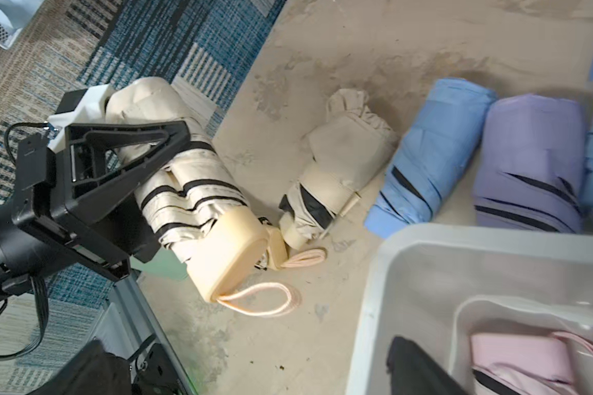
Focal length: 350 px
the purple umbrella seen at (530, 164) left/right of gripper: Right
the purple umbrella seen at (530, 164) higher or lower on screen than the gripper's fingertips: Higher
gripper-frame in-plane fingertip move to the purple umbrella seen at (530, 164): Right by 21 cm / down by 3 cm
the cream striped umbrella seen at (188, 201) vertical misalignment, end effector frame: Down by 2 cm
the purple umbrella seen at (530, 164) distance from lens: 26 cm
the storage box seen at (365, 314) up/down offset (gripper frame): Down by 7 cm
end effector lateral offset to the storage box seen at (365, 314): Right by 7 cm
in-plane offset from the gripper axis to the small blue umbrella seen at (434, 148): Right by 17 cm / down by 4 cm
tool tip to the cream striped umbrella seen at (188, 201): 12 cm
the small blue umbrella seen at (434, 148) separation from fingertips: 29 cm
